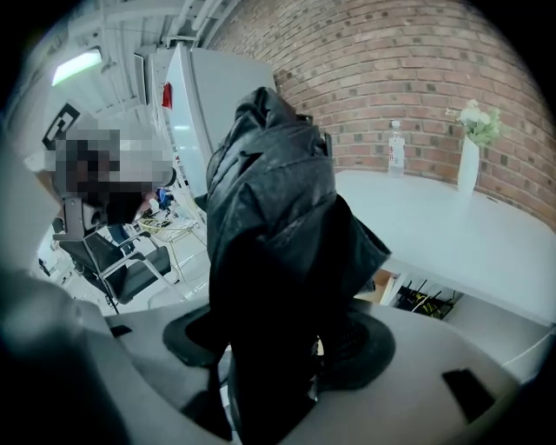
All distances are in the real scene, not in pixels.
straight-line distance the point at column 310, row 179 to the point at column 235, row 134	54 mm
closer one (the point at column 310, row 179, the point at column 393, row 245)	the point at column 310, row 179
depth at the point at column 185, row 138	488 mm
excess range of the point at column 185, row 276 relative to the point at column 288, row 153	1075 mm
